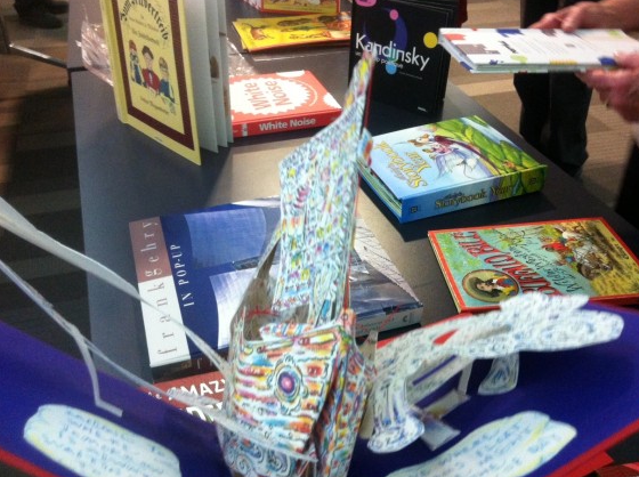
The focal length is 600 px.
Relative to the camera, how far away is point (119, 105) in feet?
3.74

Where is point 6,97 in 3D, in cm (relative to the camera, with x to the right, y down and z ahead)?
(-148, -66, 284)

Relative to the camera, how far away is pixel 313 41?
1459 millimetres

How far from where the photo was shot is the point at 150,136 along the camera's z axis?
3.68 ft

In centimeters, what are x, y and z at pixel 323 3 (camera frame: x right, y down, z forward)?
(1, -62, 158)

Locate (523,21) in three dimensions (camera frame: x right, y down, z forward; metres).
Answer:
(0.68, -0.73, 2.01)

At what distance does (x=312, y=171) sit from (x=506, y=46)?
0.60 m

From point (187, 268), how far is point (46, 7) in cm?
352

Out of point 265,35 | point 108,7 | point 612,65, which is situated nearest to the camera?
point 612,65

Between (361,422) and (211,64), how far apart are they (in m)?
0.74

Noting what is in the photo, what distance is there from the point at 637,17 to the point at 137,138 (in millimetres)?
959

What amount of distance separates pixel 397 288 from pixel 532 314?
0.42 m

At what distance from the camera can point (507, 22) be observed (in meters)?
3.65

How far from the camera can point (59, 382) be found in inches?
13.6

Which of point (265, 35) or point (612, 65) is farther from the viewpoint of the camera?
point (265, 35)

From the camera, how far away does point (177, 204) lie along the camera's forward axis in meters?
0.95

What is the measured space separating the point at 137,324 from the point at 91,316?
6cm

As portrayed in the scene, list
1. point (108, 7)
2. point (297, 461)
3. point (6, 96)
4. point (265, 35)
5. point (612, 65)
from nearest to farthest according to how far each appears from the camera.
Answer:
point (297, 461), point (612, 65), point (108, 7), point (265, 35), point (6, 96)

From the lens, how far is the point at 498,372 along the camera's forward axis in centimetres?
38

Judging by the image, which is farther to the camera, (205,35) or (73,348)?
(73,348)

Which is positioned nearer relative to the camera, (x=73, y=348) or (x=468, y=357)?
(x=468, y=357)

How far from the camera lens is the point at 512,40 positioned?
896 mm

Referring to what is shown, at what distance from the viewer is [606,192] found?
7.46 ft
